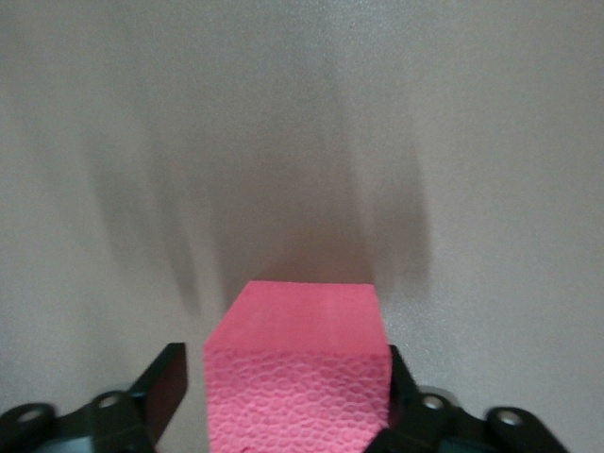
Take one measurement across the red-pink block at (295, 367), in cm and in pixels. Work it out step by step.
Actual span ~ 5.9 cm
Opposite edges: (205, 367), (390, 367)
Span in the image = 390 - 205 = 185 px
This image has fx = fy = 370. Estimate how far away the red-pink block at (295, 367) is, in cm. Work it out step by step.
Distance = focal length * actual span / span in the image = 370 * 5.9 / 185 = 11.8 cm
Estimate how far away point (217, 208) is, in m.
0.169
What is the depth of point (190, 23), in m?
0.154
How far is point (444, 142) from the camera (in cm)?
15.3
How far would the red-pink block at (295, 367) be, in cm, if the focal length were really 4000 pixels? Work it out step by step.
Distance = focal length * actual span / span in the image = 4000 * 5.9 / 185 = 127.6 cm
